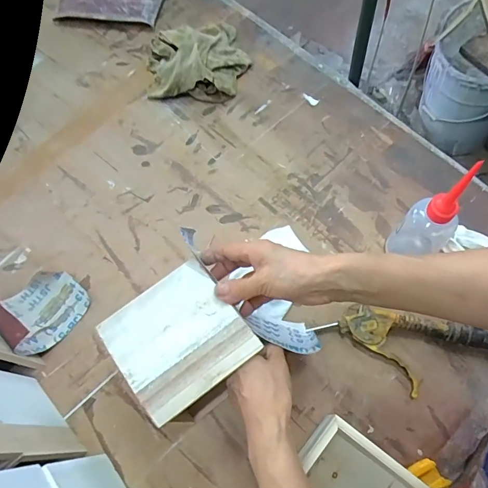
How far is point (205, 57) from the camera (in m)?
0.587
